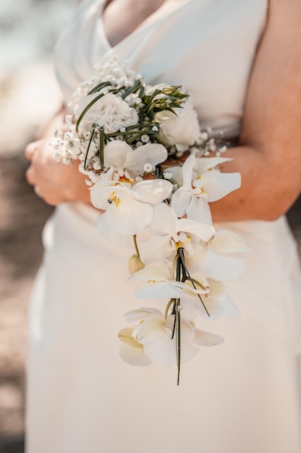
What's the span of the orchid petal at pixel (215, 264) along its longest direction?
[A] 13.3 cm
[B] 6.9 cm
B
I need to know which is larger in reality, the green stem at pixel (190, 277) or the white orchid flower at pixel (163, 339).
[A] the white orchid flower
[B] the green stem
A
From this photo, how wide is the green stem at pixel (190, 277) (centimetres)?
0.4 cm
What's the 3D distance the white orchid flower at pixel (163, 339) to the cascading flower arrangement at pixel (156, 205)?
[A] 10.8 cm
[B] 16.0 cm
B
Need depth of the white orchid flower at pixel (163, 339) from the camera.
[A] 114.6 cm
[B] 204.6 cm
A
